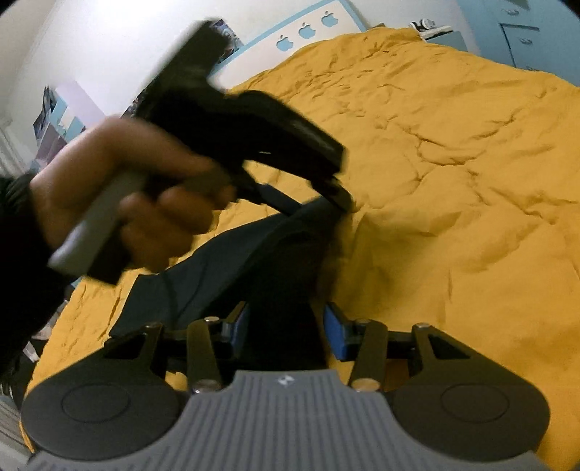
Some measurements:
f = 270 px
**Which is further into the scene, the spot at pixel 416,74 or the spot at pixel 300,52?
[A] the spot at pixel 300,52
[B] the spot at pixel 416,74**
A

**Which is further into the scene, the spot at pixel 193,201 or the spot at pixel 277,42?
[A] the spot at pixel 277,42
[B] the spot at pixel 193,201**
A

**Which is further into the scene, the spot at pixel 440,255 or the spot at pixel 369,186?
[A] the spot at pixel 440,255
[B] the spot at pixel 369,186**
B

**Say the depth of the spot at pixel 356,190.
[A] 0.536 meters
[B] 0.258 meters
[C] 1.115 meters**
B

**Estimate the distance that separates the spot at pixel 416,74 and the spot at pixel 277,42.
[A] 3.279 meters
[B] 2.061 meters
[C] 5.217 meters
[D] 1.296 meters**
D

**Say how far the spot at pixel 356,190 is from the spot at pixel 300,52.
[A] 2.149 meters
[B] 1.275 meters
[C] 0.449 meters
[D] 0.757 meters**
B

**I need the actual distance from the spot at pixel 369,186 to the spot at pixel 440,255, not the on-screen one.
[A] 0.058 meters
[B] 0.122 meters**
B

